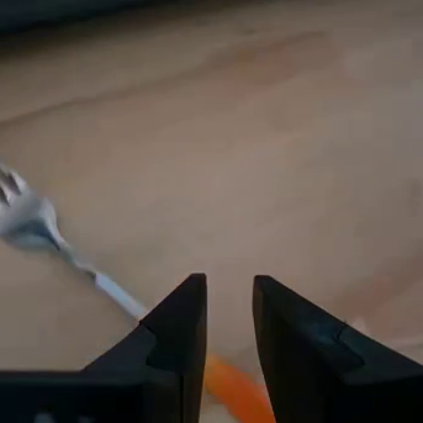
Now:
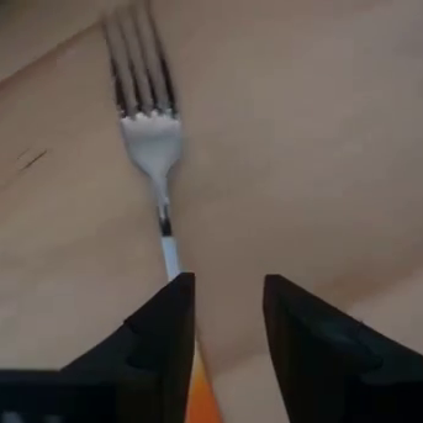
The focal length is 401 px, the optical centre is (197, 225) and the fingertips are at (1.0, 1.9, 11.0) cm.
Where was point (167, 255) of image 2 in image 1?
[112, 291]
